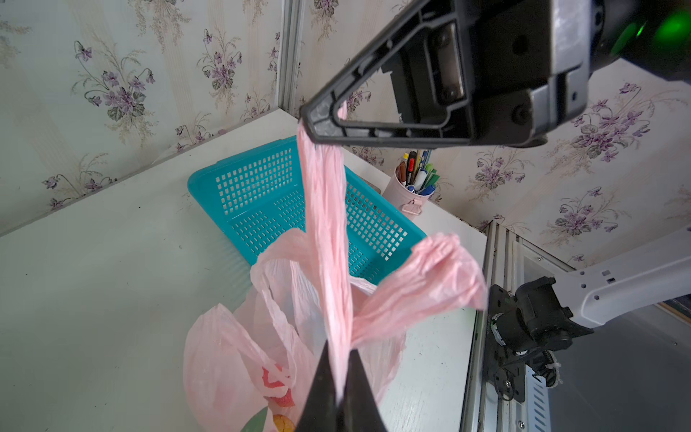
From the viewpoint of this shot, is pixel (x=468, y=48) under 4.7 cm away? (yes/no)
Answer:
No
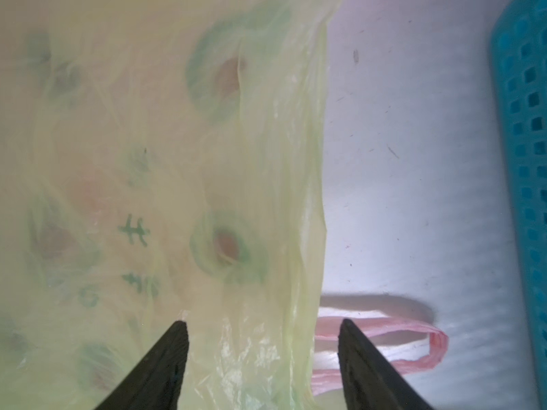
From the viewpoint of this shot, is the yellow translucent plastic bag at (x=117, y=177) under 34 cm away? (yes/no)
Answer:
Yes
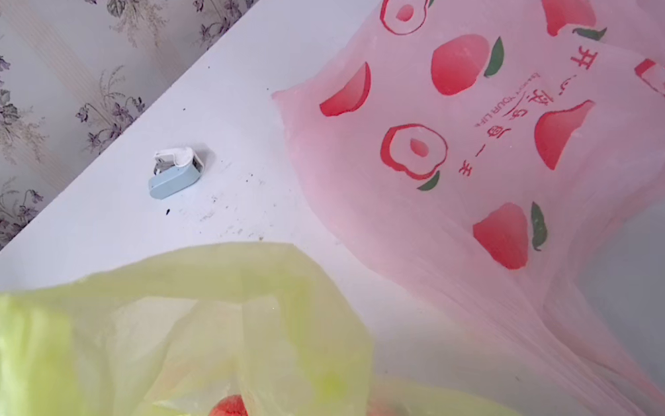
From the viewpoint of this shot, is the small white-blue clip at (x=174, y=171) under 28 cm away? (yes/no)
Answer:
No
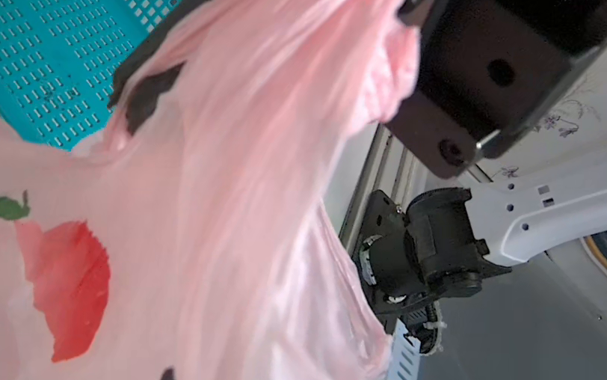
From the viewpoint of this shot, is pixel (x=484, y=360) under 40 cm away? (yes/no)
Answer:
No
